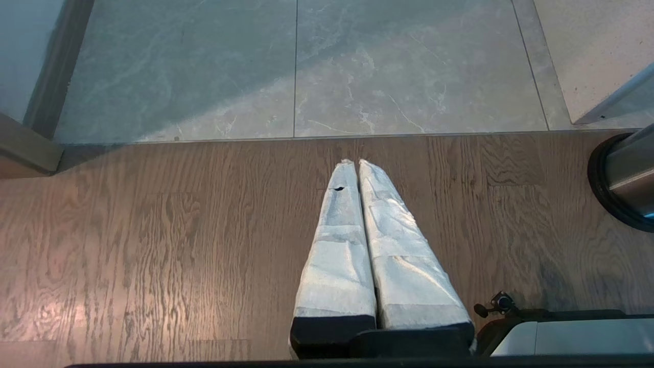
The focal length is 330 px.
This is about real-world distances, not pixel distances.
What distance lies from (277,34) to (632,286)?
1.004m

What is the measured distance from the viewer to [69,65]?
0.868 meters

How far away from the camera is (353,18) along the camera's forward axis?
0.925 meters

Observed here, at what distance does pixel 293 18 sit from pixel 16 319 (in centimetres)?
94.6

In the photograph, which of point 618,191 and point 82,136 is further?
point 82,136

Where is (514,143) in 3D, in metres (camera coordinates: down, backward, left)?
(-0.109, -0.775, -0.445)

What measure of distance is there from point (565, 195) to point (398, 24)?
1.974ft

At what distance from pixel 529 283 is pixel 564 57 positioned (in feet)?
1.817

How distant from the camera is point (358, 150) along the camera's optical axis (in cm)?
78.1

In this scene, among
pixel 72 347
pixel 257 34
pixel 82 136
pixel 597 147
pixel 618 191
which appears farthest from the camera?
pixel 257 34

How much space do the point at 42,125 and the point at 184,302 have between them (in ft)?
1.809

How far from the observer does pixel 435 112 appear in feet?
2.659

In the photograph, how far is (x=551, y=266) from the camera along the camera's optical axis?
0.678 metres

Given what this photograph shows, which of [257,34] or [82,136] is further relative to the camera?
[257,34]

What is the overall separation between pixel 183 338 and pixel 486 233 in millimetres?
653

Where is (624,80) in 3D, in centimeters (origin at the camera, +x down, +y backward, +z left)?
(-21.2, -63.8, -58.2)

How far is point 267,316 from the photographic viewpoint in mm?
658

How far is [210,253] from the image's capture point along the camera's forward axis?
2.303 ft

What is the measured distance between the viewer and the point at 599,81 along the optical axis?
0.696 metres

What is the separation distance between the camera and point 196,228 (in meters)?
0.721

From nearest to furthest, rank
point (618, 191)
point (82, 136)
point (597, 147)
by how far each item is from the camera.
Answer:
point (618, 191) → point (597, 147) → point (82, 136)

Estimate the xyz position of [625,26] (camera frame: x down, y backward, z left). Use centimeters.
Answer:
(-31.5, -63.5, -58.0)

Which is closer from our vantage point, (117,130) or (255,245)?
(255,245)
